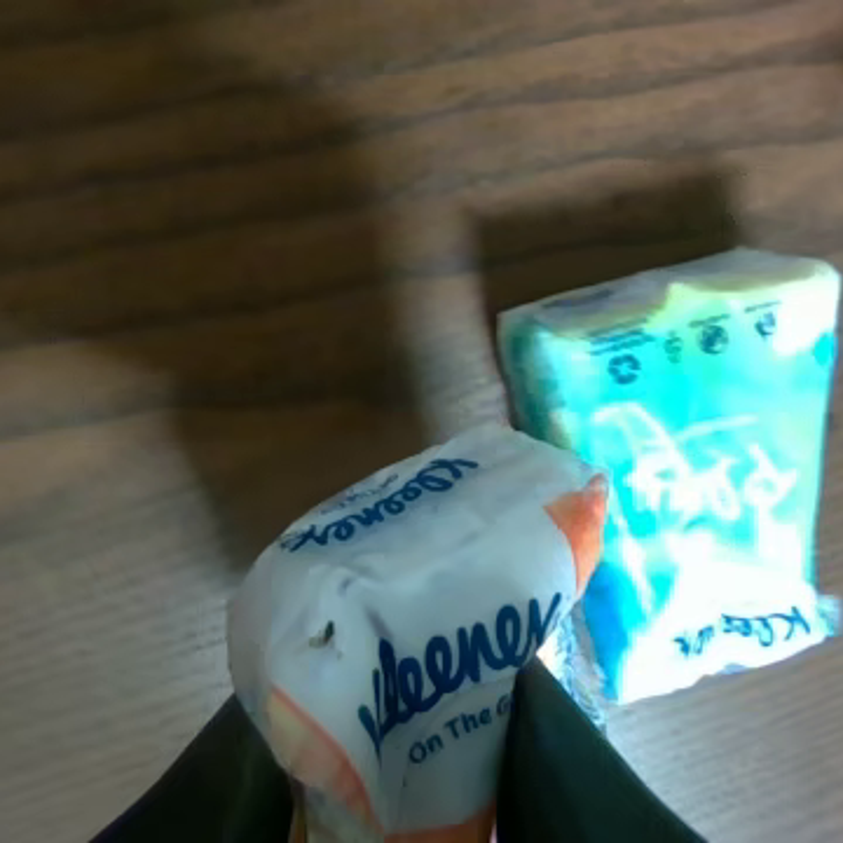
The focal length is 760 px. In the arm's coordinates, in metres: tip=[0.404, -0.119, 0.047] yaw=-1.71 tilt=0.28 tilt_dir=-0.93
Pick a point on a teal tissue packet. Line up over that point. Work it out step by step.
Teal tissue packet: pixel (668, 364)
Where the gripper would land: (382, 691)
Offset right in the image ~ 0.050 m
Offset up in the image ~ 0.035 m
Image right, in the arm's axes = (cos(yaw), sin(yaw)) = (cos(-1.71), sin(-1.71)) = (-0.139, -0.990)
Image up, in the arm's axes = (-sin(yaw), cos(yaw)) = (0.990, -0.139)
Move = offset right * image right + offset up * image up = 0.050 * (-0.139, -0.990) + 0.035 * (0.990, -0.139) = (0.028, -0.054) m
Target = tip + move = (0.404, -0.119) + (0.028, -0.054) = (0.432, -0.173) m
Distance to move = sqrt(0.028**2 + (-0.054)**2) = 0.061 m
Lined up before moving (within 0.02 m)? 0.061 >= 0.02, so no
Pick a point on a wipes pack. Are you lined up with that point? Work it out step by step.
Wipes pack: pixel (408, 595)
Where the gripper would land: (382, 691)
Offset right in the image ~ -0.001 m
Offset up in the image ~ 0.022 m
Image right, in the arm's axes = (cos(yaw), sin(yaw)) = (cos(-1.71), sin(-1.71)) = (-0.139, -0.990)
Image up, in the arm's axes = (-sin(yaw), cos(yaw)) = (0.990, -0.139)
Move = offset right * image right + offset up * image up = -0.001 * (-0.139, -0.990) + 0.022 * (0.990, -0.139) = (0.022, -0.002) m
Target = tip + move = (0.404, -0.119) + (0.022, -0.002) = (0.426, -0.121) m
Distance to move = sqrt(0.022**2 + (-0.002)**2) = 0.022 m
Lined up (within 0.02 m)? 0.022 >= 0.02, so no
